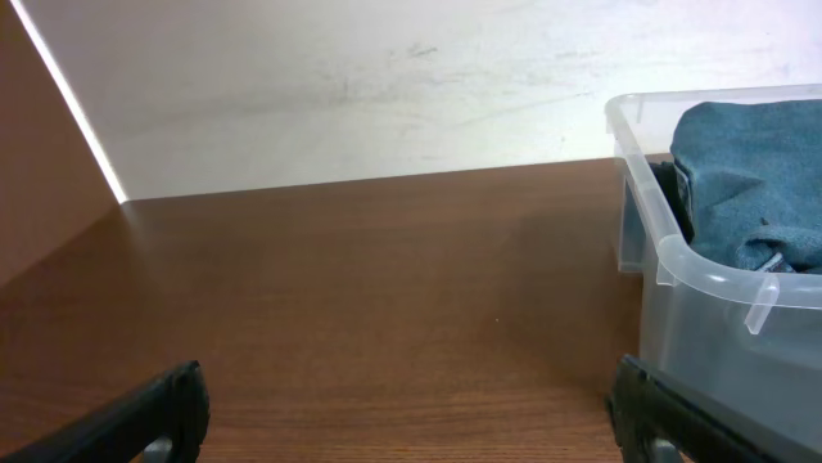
[request] Identify whether the container located at (732, 319) is left or right of the gripper in the image.
[reply] right
[request] Moving forward 4cm along where it's aimed, does the hand stay short of the container located at (732, 319)?
[reply] Yes
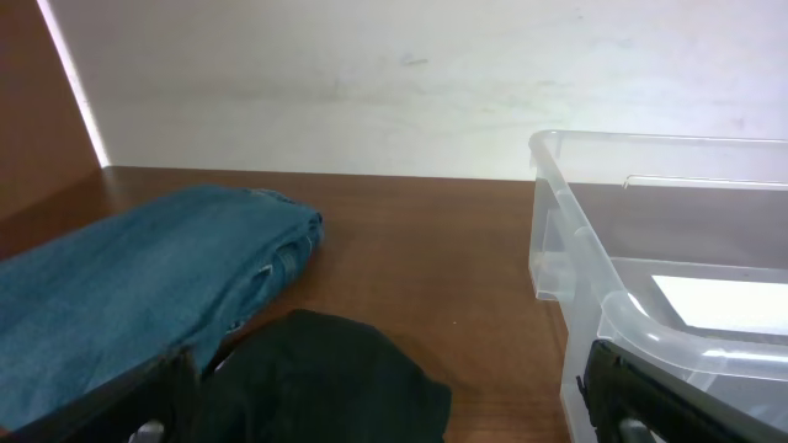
[request] Identify whether the jeans located at (140, 287) is left or right of the gripper in the image.
[reply] left
[request] Moving forward 30cm along where it's aimed, does the hand stay short of the jeans located at (140, 287)?
[reply] No
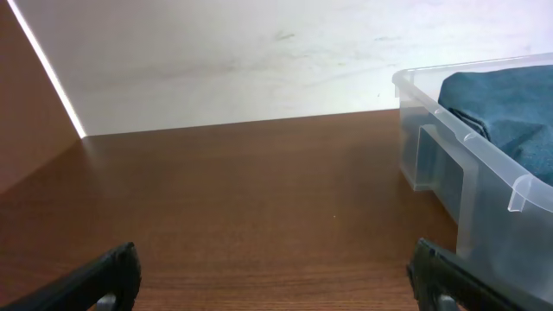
[request] Identify whether the container located at (496, 199) is left or right of the gripper in the image.
[reply] right
[request] Moving forward 4cm along where it's aimed, does the hand stay short of the container located at (496, 199)?
[reply] Yes
